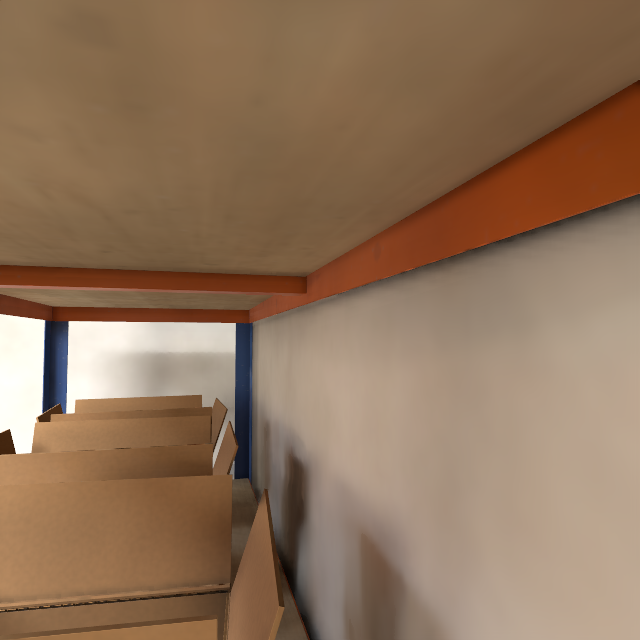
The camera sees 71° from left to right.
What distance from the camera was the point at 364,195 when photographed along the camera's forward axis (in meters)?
0.239

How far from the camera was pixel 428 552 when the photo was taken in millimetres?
270

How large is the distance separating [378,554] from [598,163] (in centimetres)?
30.6

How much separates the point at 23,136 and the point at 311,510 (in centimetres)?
48.8

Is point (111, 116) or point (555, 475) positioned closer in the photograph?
point (111, 116)

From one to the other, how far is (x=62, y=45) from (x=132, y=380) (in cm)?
122.7

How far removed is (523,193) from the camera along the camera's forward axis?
0.595 feet

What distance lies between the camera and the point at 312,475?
53.9 cm

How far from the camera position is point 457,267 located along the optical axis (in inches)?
9.59

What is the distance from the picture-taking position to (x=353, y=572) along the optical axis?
1.300 ft

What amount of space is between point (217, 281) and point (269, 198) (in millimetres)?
280

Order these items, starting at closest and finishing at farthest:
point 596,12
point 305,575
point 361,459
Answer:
1. point 596,12
2. point 361,459
3. point 305,575

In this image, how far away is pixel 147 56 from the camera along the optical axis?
4.80 inches

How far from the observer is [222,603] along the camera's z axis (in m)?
0.369

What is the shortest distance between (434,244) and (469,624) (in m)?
0.199

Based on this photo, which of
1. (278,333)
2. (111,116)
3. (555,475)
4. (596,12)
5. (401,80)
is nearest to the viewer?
(596,12)

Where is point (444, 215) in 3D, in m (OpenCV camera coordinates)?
(0.066, -0.056, 0.239)

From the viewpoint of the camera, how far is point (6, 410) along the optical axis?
3.780 ft

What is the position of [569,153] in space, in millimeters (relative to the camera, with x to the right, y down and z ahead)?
(88, -59, 159)

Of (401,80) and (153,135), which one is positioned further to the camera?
(153,135)

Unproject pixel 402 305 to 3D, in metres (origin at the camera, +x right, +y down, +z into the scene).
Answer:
(0.057, -0.010, 0.308)
